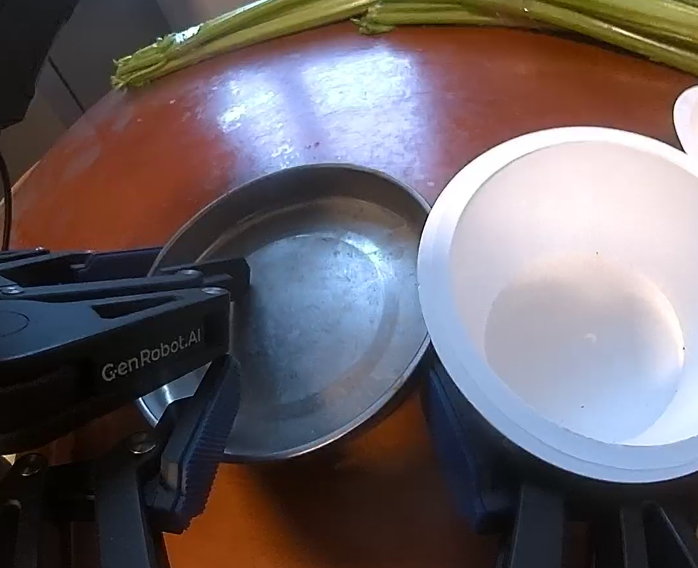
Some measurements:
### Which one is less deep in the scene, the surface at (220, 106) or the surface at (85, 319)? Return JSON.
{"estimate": "surface at (85, 319)"}

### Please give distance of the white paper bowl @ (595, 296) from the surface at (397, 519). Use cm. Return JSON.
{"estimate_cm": 10.0}

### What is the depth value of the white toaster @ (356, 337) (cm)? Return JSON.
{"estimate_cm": null}

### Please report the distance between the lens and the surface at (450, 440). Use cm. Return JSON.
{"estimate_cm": 8.5}

